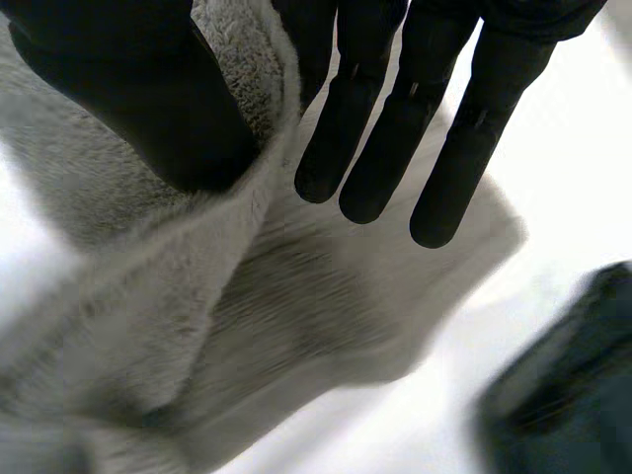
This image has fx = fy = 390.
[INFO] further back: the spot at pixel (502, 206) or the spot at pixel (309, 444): spot at pixel (502, 206)
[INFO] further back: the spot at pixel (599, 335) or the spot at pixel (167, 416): spot at pixel (599, 335)
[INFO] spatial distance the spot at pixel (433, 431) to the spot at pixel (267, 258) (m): 0.127
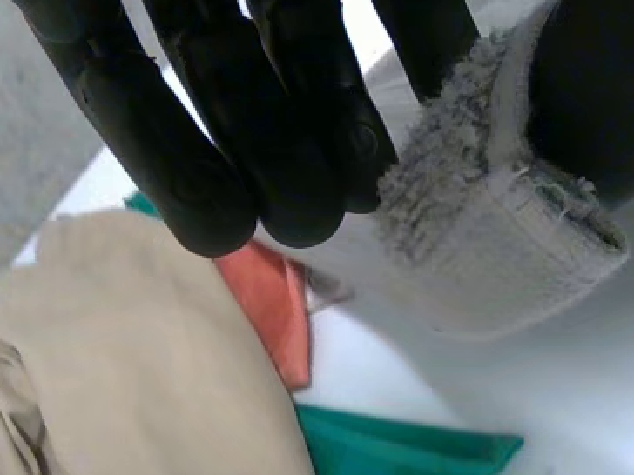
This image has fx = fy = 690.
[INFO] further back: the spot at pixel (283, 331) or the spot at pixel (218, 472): spot at pixel (283, 331)
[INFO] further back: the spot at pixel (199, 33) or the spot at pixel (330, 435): spot at pixel (330, 435)
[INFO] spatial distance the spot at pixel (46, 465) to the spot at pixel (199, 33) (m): 0.287
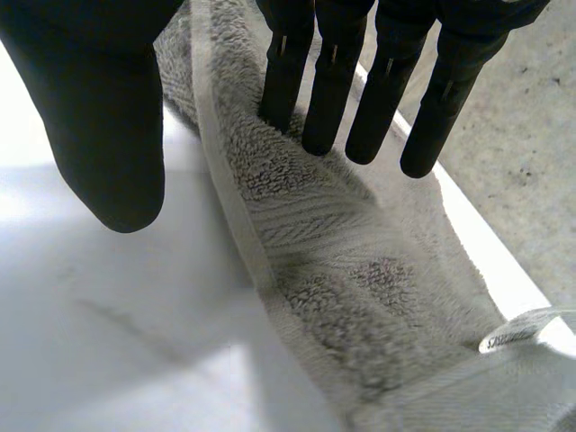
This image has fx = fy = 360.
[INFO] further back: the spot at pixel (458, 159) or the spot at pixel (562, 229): spot at pixel (458, 159)
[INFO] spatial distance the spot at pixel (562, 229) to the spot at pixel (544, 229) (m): 0.018
